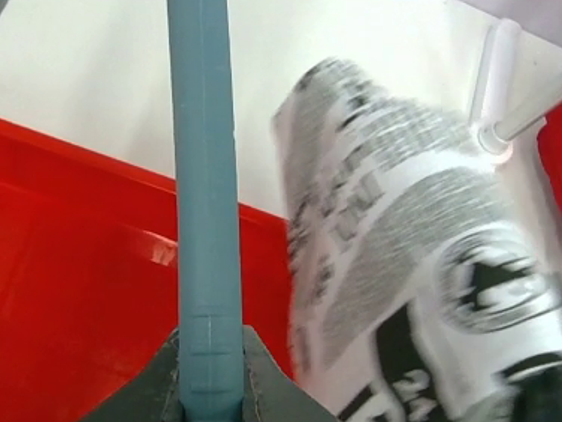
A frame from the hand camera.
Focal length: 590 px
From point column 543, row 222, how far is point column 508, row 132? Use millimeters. 116
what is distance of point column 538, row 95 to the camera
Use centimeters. 60.1
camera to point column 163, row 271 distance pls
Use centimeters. 50.4
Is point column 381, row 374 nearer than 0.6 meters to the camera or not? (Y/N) Y.
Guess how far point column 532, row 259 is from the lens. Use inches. 9.6
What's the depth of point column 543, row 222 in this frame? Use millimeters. 684
